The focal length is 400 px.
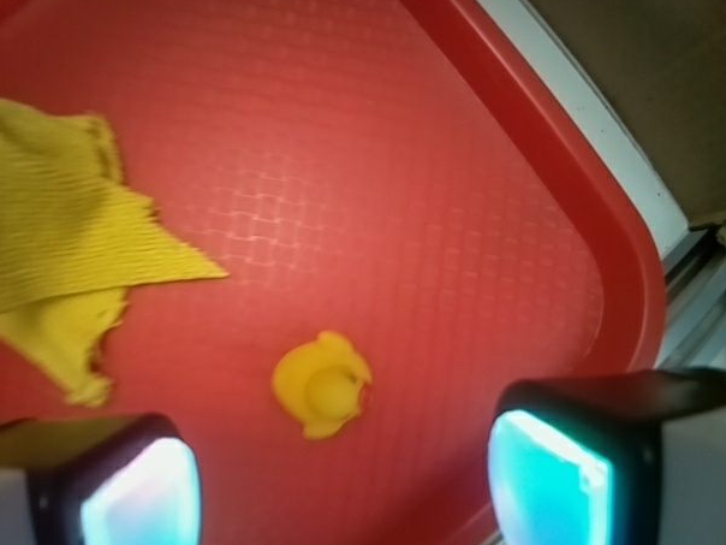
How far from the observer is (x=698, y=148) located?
0.552 feet

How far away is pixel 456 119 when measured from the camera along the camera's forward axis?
0.17 meters

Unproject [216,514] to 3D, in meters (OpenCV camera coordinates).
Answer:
(-0.054, 0.090, 0.139)

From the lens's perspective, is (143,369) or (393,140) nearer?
(143,369)

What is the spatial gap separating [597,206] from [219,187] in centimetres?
15.1

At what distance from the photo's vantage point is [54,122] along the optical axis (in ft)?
0.41

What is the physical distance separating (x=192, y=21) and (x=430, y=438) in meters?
0.19

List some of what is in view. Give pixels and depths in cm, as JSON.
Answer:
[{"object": "mustard-yellow cloth", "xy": [55, 237], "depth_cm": 12.3}, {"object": "yellow duck", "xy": [321, 385], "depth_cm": 12.4}]

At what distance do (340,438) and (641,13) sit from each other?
20.9 centimetres

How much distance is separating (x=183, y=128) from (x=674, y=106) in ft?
0.68

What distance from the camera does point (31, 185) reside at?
0.369ft

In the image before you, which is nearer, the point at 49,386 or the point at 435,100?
the point at 49,386

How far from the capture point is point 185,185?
148 millimetres

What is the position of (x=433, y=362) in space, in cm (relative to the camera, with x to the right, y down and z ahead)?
(2.8, 3.6, 15.7)

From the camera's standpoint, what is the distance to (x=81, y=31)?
0.15 meters

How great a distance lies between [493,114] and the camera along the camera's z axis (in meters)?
0.17

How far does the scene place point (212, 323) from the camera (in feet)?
0.47
